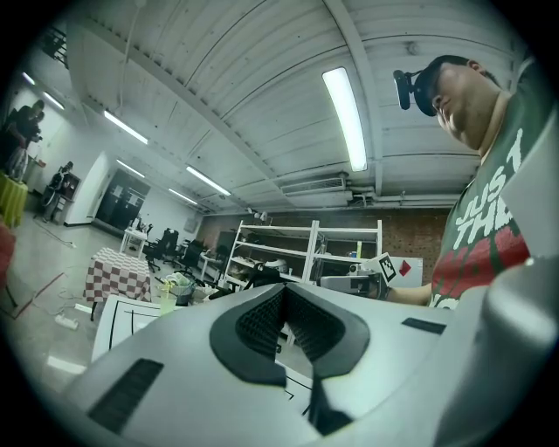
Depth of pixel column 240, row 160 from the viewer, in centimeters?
247 centimeters

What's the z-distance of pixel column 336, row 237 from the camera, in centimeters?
238 centimeters

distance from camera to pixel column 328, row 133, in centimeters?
154 centimeters

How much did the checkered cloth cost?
Can't tell from the photo.

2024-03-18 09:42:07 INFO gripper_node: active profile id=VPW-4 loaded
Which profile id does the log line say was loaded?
The log line says profile VPW-4 was loaded.

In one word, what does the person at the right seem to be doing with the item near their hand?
Holding

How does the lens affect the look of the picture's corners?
The corners are darkened to black by the wide fisheye-style lens.

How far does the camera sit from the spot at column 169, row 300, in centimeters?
43 centimeters

